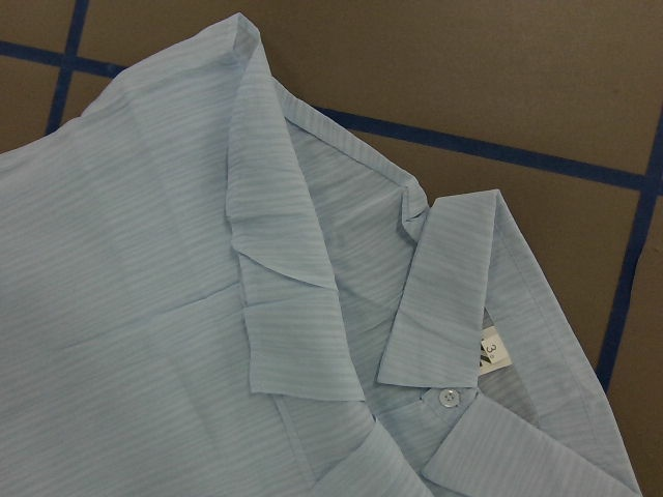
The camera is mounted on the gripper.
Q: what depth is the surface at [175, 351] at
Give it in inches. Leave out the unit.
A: 12.3
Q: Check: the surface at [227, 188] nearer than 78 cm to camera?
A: yes
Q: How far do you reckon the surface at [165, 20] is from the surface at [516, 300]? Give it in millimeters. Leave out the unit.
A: 295
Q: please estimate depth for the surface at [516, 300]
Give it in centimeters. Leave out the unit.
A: 29.5
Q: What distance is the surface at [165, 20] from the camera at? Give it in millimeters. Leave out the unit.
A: 323
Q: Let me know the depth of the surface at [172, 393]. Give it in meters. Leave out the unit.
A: 0.313
